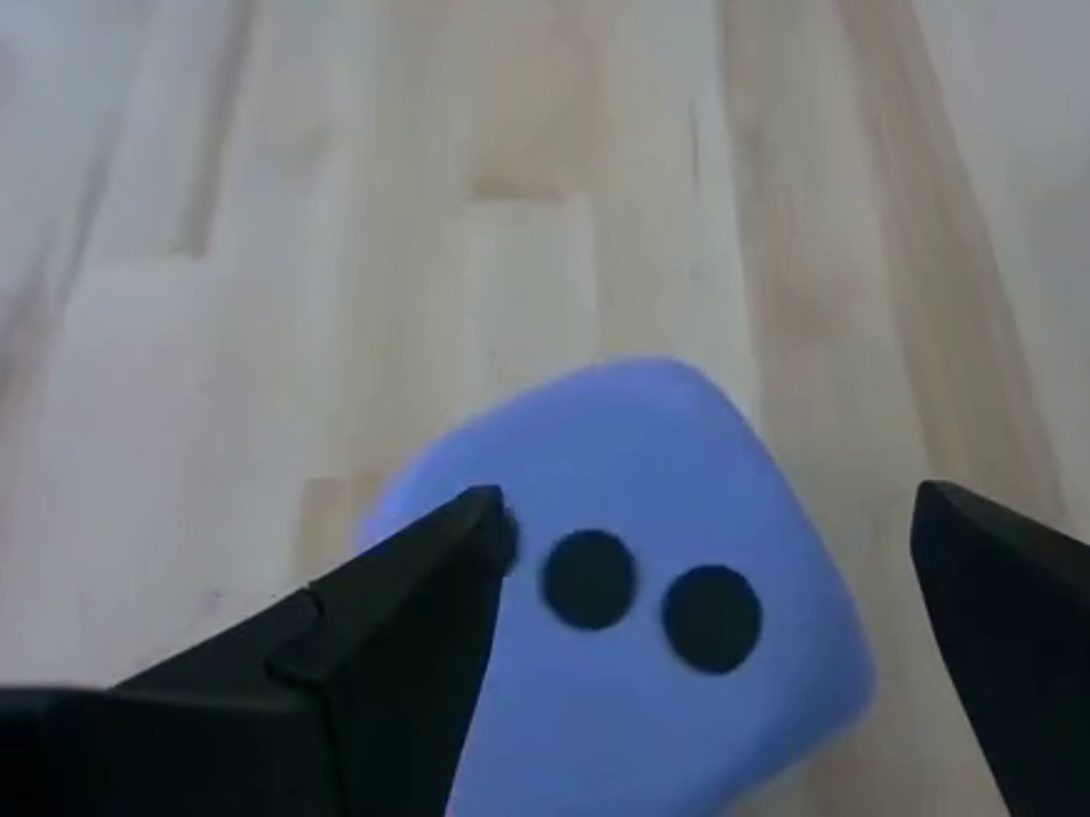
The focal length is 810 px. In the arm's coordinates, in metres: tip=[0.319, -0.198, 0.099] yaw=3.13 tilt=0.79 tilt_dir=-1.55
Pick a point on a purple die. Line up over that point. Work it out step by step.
Purple die: pixel (681, 670)
Going straight down, the gripper lands at: (697, 630)
Gap right in the picture ≈ -0.005 m
Gap up in the picture ≈ -0.017 m
Picture right, in the arm's axes = (cos(yaw), sin(yaw)) = (cos(3.13), sin(3.13)) = (-1.000, 0.012)
Picture up, in the arm's axes = (-sin(yaw), cos(yaw)) = (-0.012, -1.000)
Move = gap right * picture right + gap up * picture up = -0.005 * (-1.000, 0.012) + (-0.017) * (-0.012, -1.000) = (0.005, 0.017) m
New position = tip + move = (0.319, -0.198) + (0.005, 0.017) = (0.324, -0.181) m
Distance to move = sqrt(0.005^2 + 0.017^2) = 0.018 m
Already lined up (within 0.02 m)? 0.018 < 0.02, so yes
